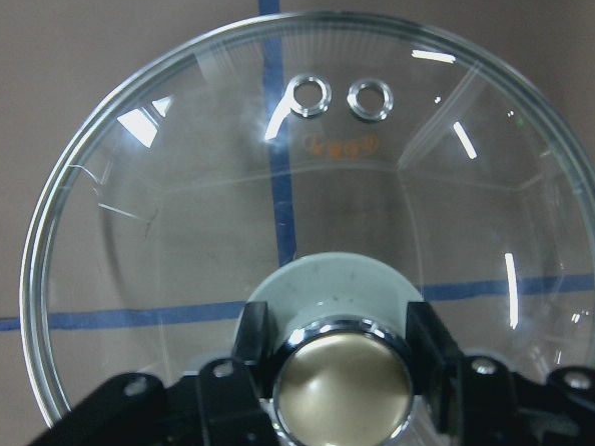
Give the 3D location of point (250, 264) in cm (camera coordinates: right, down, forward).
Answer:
(-2.5, 2.2, 24.8)

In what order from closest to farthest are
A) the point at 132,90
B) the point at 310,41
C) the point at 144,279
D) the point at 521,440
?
the point at 521,440
the point at 132,90
the point at 310,41
the point at 144,279

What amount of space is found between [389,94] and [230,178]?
0.286 feet

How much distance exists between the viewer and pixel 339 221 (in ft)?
0.80

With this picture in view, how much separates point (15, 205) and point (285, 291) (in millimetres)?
167

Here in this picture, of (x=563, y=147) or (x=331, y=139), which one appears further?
(x=331, y=139)

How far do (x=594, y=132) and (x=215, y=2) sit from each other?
0.645ft

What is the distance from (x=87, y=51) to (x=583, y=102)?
0.24m

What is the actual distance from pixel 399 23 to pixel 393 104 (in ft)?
0.15

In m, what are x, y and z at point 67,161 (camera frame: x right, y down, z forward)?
(-0.086, -0.023, 0.176)

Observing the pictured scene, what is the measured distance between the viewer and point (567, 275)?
0.23 m

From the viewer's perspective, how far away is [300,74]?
0.666ft

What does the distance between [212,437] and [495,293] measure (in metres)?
0.21

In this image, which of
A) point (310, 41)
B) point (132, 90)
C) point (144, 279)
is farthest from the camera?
point (144, 279)

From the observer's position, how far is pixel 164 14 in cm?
21.8

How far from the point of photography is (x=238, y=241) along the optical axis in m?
0.24

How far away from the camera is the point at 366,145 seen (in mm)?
223

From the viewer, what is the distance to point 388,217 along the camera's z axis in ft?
0.80

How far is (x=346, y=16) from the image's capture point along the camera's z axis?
166mm

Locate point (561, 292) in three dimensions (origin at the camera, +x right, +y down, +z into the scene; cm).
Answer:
(13.0, 3.4, 22.8)

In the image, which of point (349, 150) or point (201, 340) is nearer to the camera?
point (349, 150)

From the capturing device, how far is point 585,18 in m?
0.22

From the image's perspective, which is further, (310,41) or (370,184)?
(370,184)
